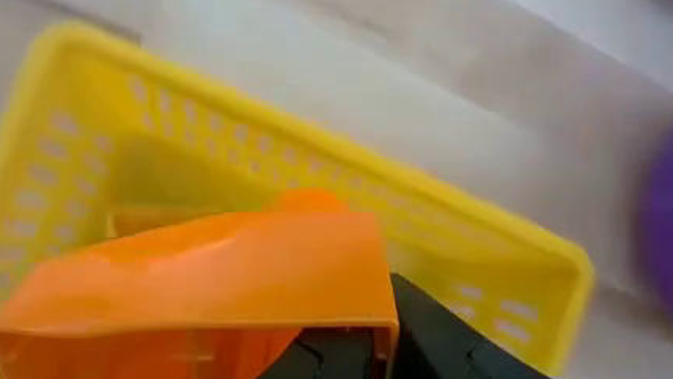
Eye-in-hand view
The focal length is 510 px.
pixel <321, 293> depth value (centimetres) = 8.7
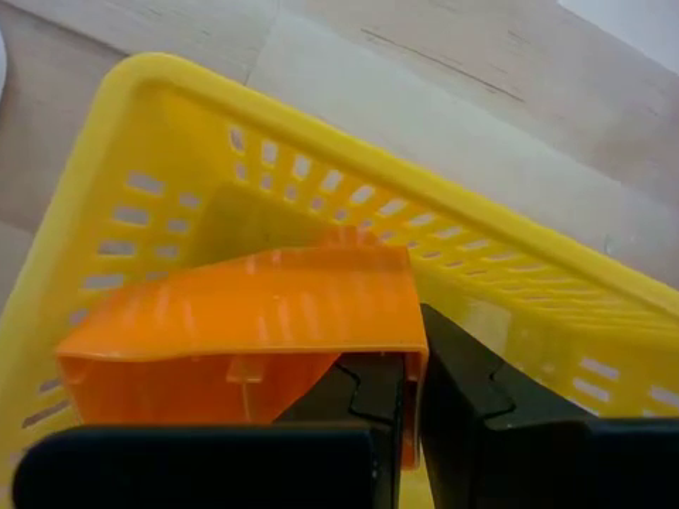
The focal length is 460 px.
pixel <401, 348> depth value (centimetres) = 8.1
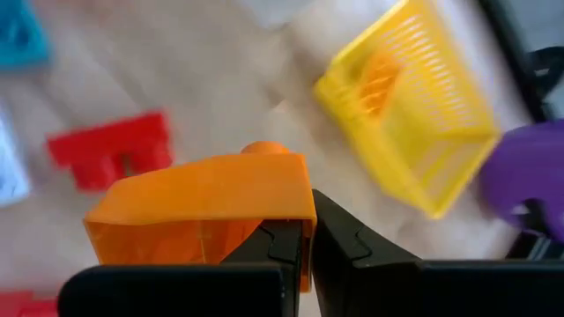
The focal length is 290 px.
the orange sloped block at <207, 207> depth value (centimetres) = 8.3
